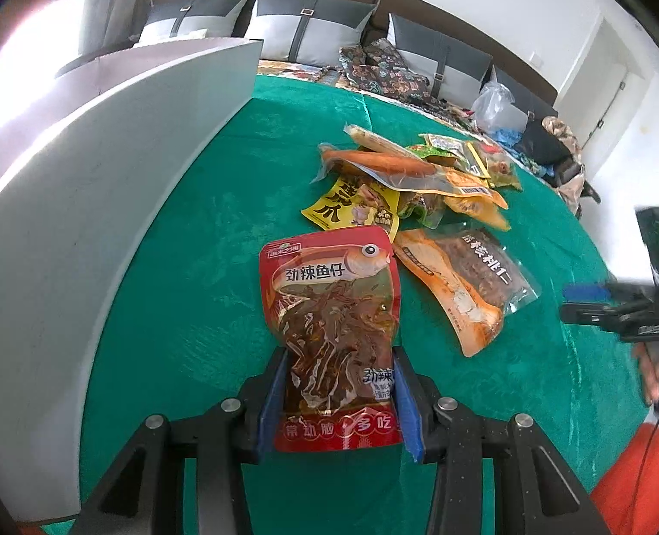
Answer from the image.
Question: Which one is farther, camera-wise: the point at x=307, y=467 or the point at x=410, y=428?
Answer: point at x=307, y=467

Question: Estimate depth: the point at x=230, y=201. I need it in centimeters. Just the number.
Answer: 18.4

Question: Depth ordering question: the point at x=320, y=447 in front of the point at x=386, y=104 relative to the camera? Reply YES or NO.
Answer: YES

Question: quick q: the point at x=416, y=405 under 5 cm from the cam? Reply YES or NO.
Answer: NO

Question: Tell me how far into the scene the point at x=217, y=308 sits, measured from the camera. I need it in centimeters. Just the number.
Answer: 13.2

